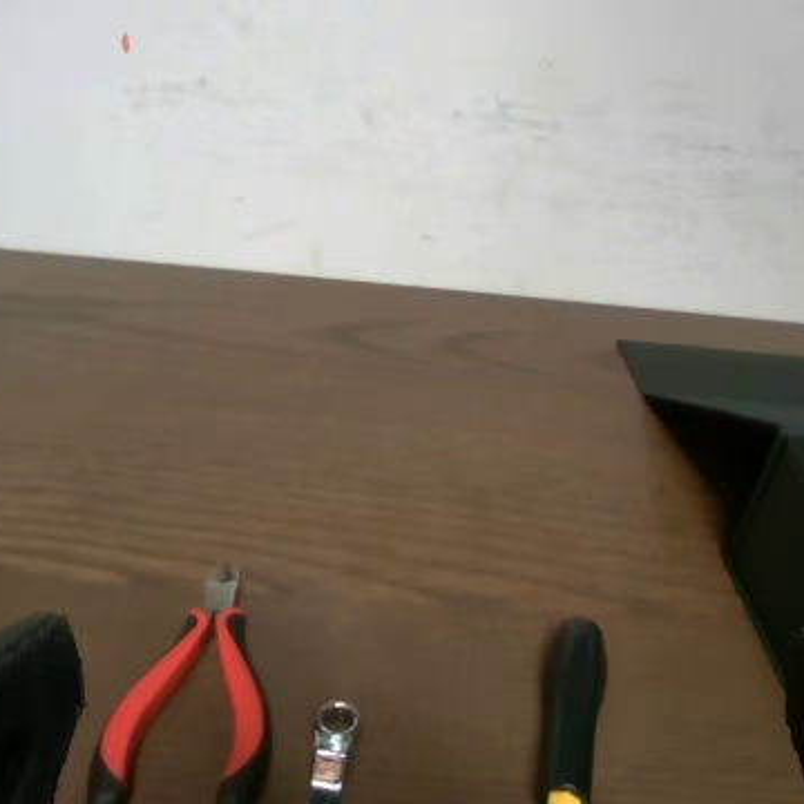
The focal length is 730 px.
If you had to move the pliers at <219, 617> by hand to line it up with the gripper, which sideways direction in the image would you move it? Right
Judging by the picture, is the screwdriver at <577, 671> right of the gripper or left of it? Right
